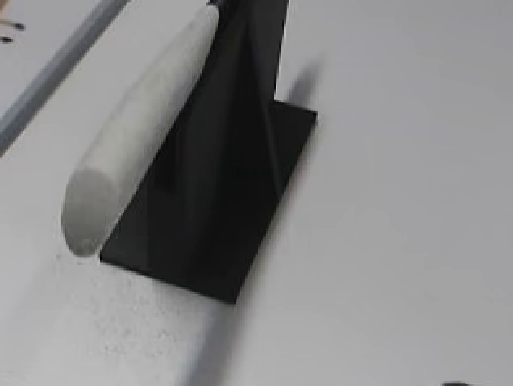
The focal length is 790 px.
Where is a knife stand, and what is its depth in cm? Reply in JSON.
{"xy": [215, 155], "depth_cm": 38.9}
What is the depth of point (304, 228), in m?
0.444
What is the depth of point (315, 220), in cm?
44.8
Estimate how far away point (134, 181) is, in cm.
27.6
